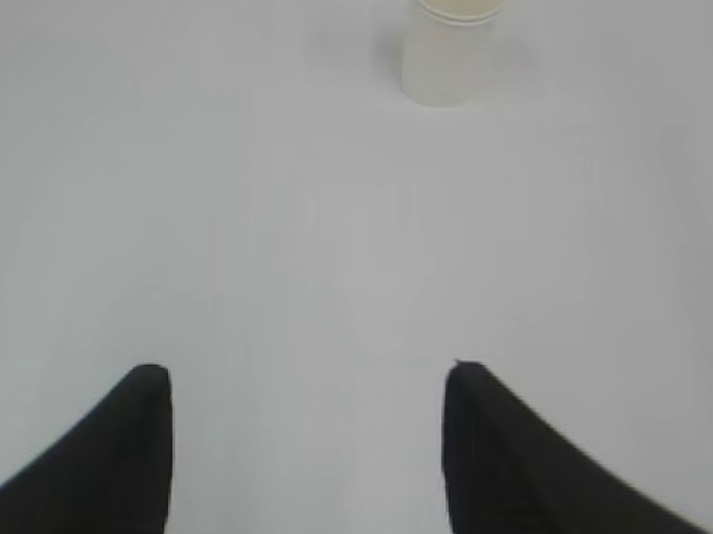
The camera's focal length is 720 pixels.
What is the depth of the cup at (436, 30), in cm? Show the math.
Real size ≈ 5.7 cm
Opposite edges: (406, 28), (489, 35)
Size in the image = √((489 - 406)² + (35 - 28)²) = 83 px
Depth = focal length · real size / size in the image = 720 · 5.7 / 83 = 49.4 cm
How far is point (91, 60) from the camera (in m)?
0.56
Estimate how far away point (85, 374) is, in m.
0.39
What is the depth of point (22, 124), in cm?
51.5
